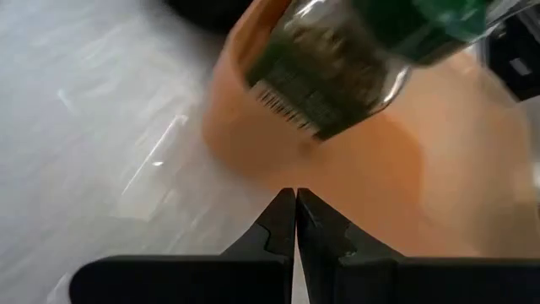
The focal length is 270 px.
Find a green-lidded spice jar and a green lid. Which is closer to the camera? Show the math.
Green-lidded spice jar: at (326, 74), depth: about 9.4 cm
Green lid: at (423, 29), depth: about 7.0 cm
Compare the depths: 7.0 < 9.4
Closer: green lid
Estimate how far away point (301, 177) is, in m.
0.162
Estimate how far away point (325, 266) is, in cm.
6.7
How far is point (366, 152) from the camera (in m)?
0.195
